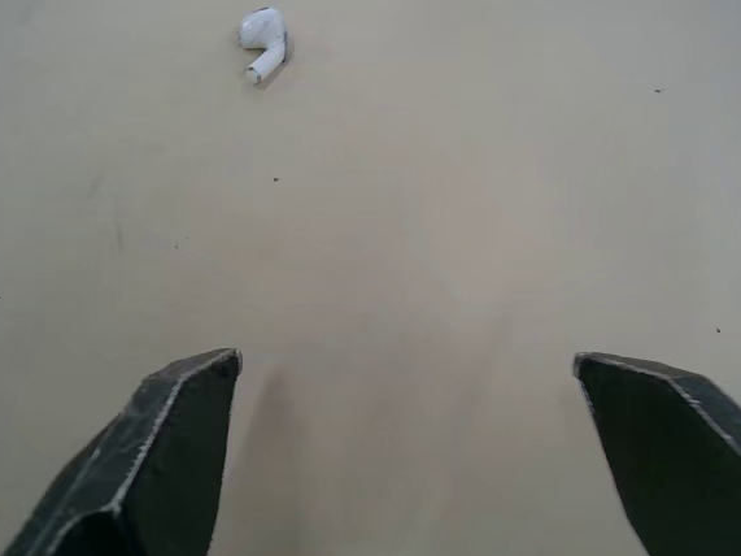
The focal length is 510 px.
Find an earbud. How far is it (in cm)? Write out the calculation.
Pixel: (264, 31)
Opposite edges: (246, 48), (288, 40)
Size in the image = sqrt((288 - 246)^2 + (48 - 40)^2) = 43 px
Real size ≈ 1.6 cm
Distance from the camera = focal length * real size / size in the image = 510 * 1.6 / 43 = 19.0 cm
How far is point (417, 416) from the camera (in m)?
0.135
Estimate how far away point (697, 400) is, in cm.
6.9
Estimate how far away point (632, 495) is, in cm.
8.3
